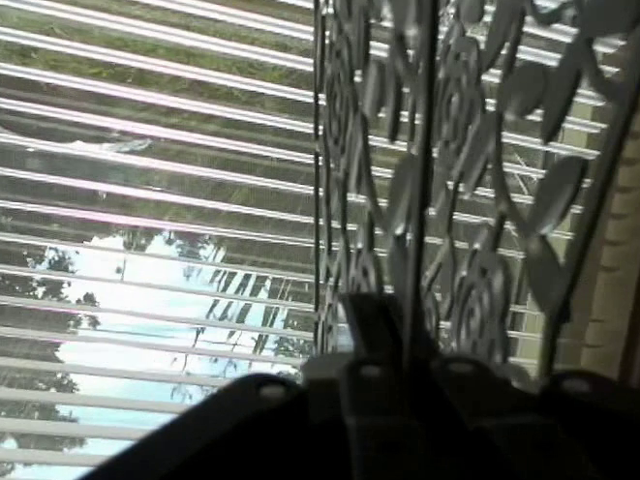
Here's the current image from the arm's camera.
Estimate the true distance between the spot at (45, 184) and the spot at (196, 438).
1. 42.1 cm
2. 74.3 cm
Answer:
1
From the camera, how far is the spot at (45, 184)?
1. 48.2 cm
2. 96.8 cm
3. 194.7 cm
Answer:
1
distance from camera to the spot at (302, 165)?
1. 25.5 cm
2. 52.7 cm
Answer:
2
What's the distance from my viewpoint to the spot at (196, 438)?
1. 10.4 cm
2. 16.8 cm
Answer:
1
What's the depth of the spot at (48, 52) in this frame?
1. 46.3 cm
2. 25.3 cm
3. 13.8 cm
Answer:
1
